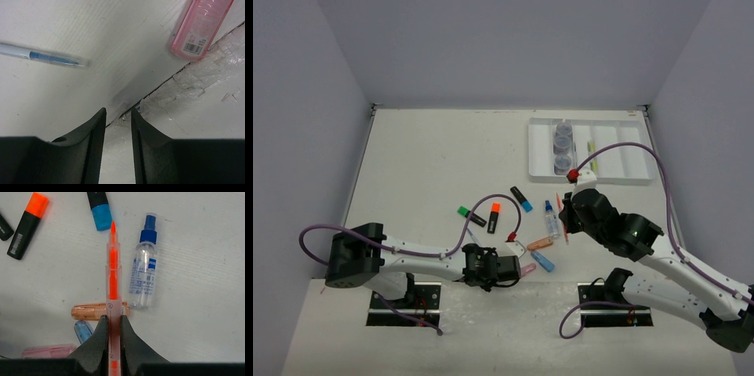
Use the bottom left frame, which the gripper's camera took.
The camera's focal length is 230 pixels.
Question: Guess the length of the small blue-capped bottle at (x=143, y=276).
Answer: 0.128 m

Question: Teleop here, how wide is the small blue-capped bottle at (x=143, y=276) so I can set the jaws?
Answer: 0.032 m

Question: Measure how far the thin orange pen at (x=112, y=268) and the small blue-capped bottle at (x=143, y=276) are from each other.
Answer: 0.170 m

